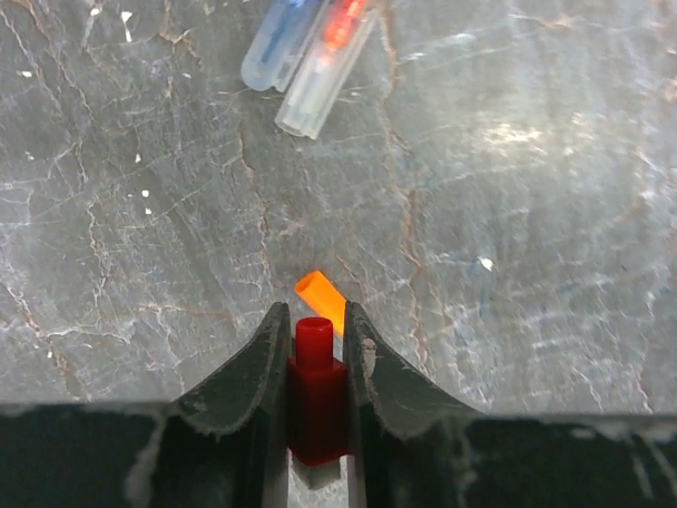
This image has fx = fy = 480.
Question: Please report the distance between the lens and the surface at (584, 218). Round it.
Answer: Somewhere near 17 centimetres.

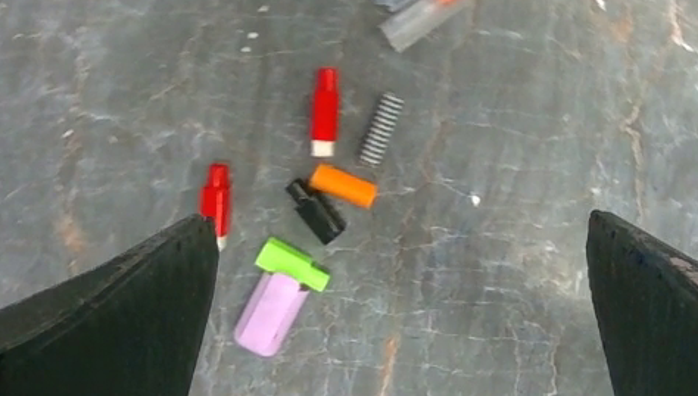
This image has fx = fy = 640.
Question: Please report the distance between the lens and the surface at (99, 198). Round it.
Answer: Somewhere near 32 centimetres.

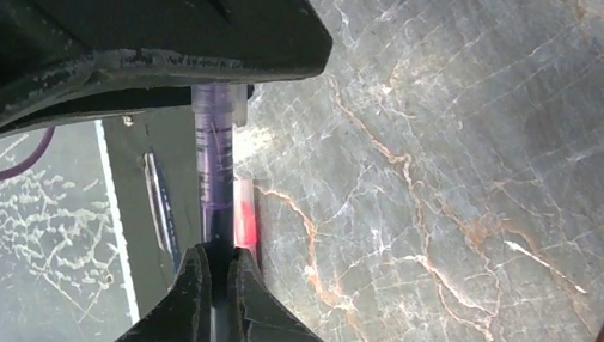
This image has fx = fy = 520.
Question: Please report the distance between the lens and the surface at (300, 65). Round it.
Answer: Somewhere near 12 centimetres.

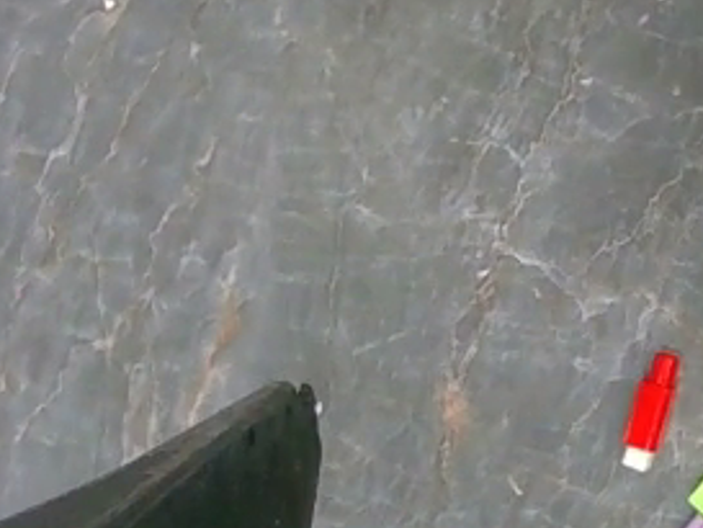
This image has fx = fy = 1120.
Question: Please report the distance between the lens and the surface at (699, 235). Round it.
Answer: Somewhere near 38 centimetres.

